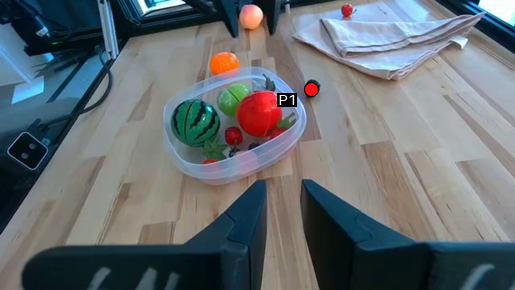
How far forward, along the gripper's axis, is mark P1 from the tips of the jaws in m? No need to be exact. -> 0.29 meters
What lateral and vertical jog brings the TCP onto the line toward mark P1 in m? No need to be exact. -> right by 0.06 meters and up by 0.00 meters
